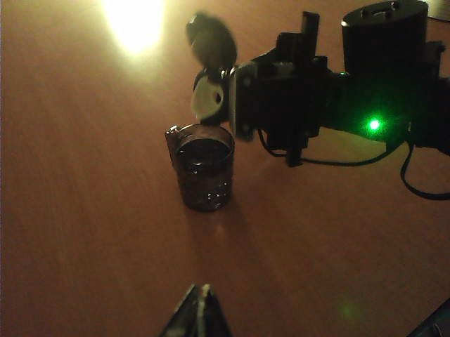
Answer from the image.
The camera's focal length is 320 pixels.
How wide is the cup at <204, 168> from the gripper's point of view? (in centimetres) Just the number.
7.5

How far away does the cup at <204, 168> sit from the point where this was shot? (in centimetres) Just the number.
38.0

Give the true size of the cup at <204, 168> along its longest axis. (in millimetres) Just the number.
120

